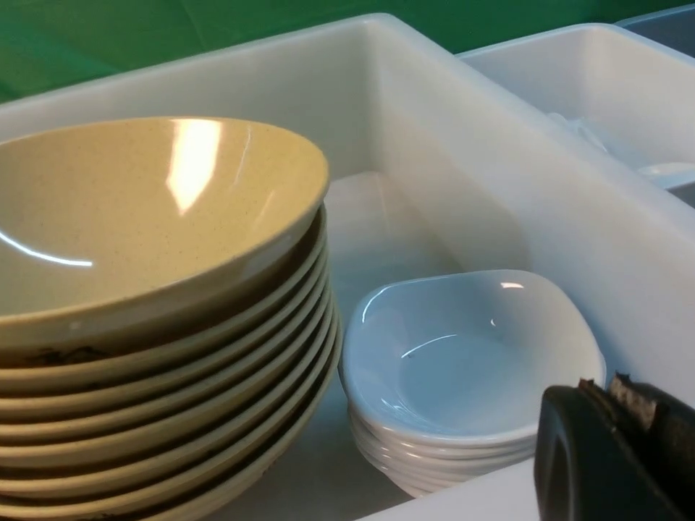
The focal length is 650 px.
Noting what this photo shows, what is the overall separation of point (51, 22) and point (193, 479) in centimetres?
48.0

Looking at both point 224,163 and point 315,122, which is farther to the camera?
point 315,122

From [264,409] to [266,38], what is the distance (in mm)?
434

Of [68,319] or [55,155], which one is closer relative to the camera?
[68,319]

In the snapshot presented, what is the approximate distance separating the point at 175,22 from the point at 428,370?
0.417m

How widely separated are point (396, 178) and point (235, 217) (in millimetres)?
280

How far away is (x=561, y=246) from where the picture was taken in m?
0.377

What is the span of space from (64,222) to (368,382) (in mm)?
207

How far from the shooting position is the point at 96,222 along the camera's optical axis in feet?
1.295

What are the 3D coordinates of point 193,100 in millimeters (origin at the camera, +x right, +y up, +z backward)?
(-137, 143, -587)

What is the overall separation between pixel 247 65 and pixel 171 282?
40.4 cm

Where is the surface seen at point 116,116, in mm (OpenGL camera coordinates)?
(-203, 126, -578)

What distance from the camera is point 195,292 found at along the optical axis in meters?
0.229

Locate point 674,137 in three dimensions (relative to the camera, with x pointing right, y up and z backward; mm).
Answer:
(282, 107, -568)

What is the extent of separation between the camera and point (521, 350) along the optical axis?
13.89 inches

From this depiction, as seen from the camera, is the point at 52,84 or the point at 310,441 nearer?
the point at 310,441

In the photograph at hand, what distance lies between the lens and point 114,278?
380mm

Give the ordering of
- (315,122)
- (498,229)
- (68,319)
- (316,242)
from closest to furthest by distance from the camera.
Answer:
1. (68,319)
2. (316,242)
3. (498,229)
4. (315,122)

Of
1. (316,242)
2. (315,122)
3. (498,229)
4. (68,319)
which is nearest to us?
(68,319)

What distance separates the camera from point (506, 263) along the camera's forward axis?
0.446 m

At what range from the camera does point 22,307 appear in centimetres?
35.2

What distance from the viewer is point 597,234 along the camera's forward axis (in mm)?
342

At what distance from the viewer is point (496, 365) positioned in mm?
350
